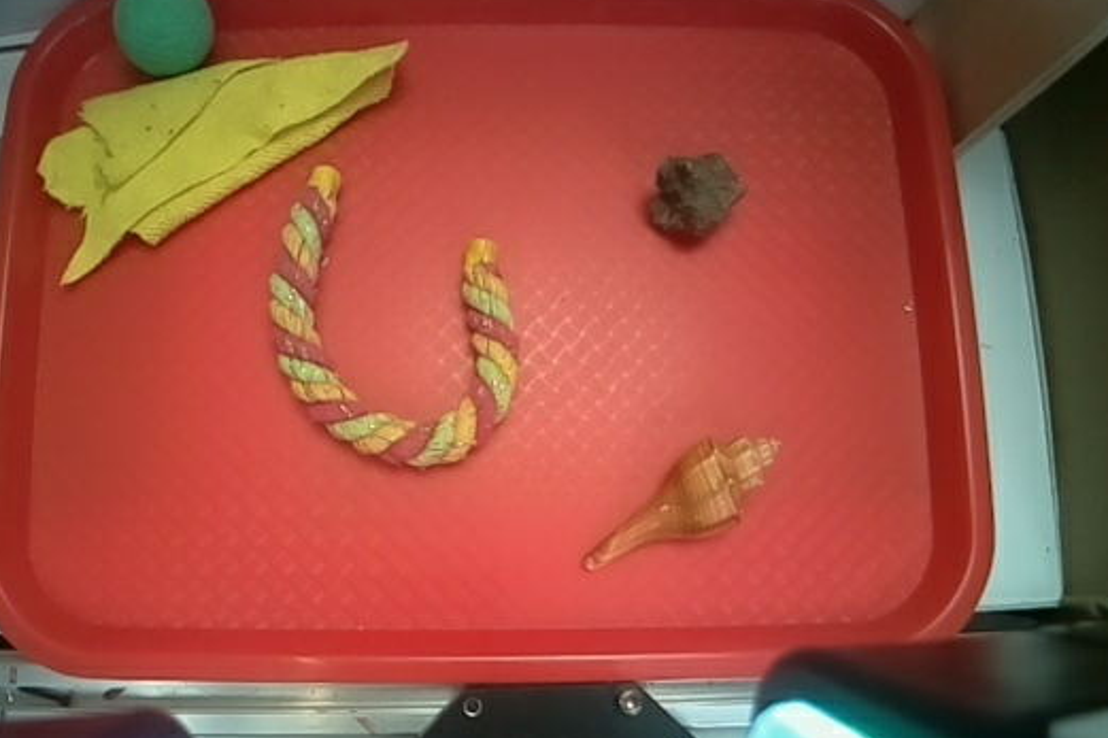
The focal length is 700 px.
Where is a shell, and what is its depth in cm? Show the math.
Location: (692, 498)
Edges: (662, 487), (710, 532)
Span in pixels = √((710 − 662)² + (532 − 487)²) = 66 px
Physical span ≈ 2.4 cm
Distance from the camera = focal length × physical span / span in pixels = 700 × 2.4 / 66 = 25.5 cm
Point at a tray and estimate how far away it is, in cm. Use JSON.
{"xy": [488, 641], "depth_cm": 27.0}
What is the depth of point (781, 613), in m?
0.281
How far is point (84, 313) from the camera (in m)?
0.283
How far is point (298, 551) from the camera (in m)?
0.277
